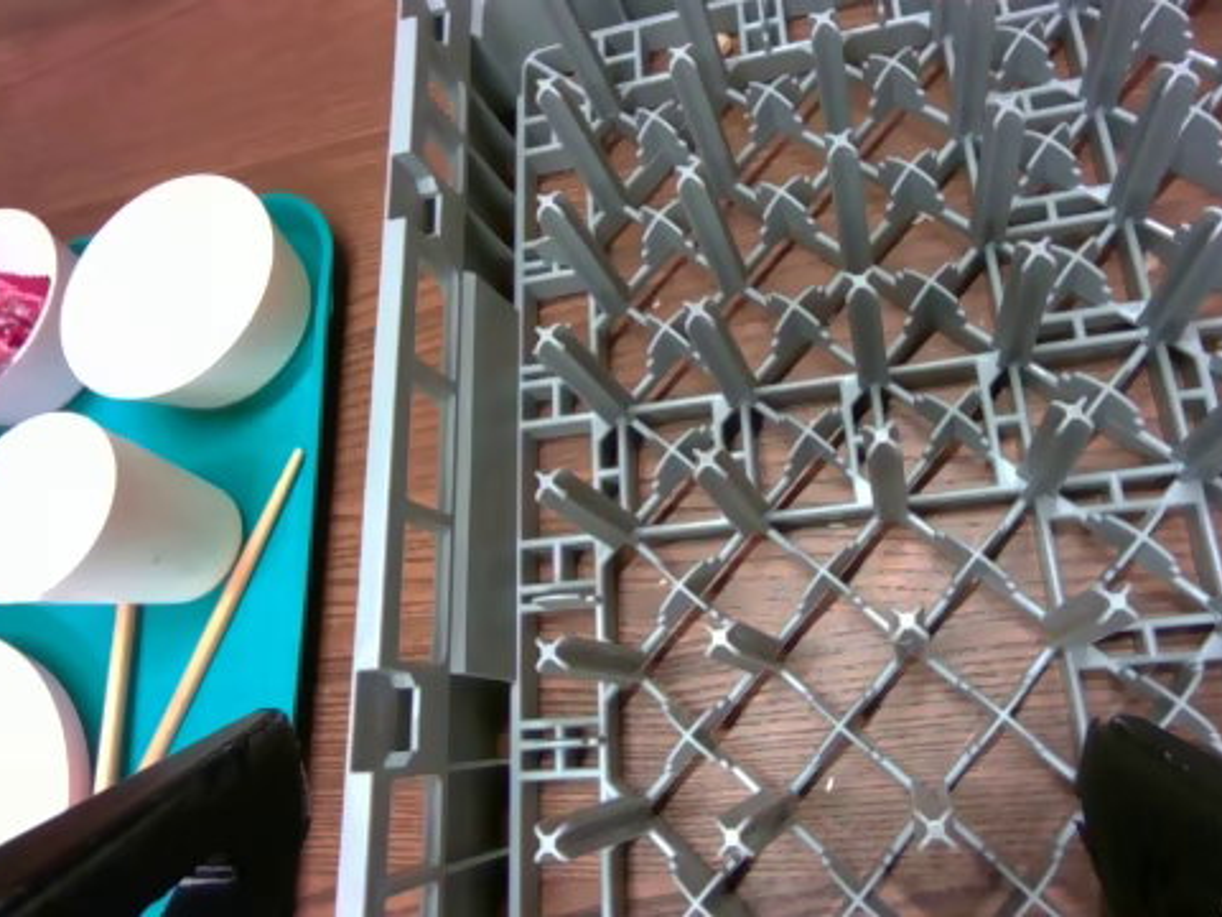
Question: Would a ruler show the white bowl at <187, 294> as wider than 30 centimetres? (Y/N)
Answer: N.

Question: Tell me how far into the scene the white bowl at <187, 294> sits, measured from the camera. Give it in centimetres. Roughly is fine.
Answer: 39 centimetres.

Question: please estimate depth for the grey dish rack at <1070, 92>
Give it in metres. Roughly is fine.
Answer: 0.34 metres.

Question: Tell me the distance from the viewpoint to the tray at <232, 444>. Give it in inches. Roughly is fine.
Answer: 16 inches.

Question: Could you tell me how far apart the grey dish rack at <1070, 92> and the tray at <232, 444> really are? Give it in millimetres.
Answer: 422 millimetres.

